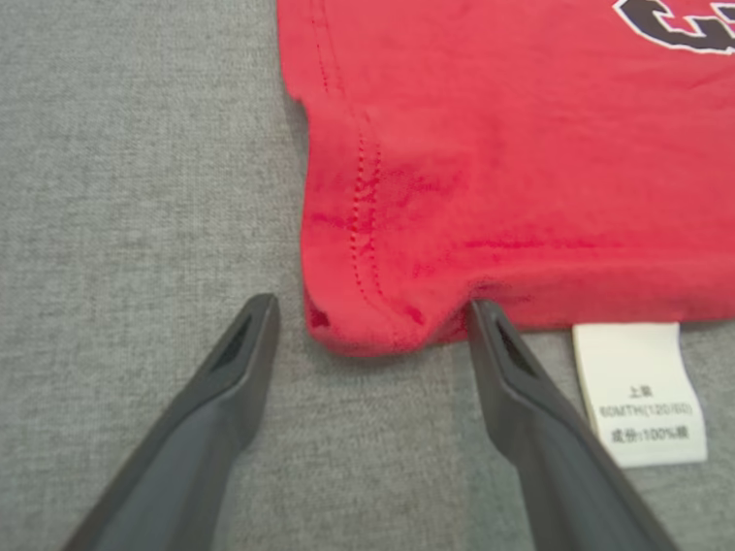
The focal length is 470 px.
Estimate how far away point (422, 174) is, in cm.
12.0
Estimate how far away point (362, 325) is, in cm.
9.4
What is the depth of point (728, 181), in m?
0.139
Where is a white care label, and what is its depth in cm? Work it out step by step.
Position in the image: (643, 391)
Edges: (632, 323), (649, 466)
Apparent span = √((649 − 632)² + (466 − 323)²) = 144 px
Real span ≈ 3.2 cm
Distance = focal length × real span / apparent span = 470 × 3.2 / 144 = 10.4 cm
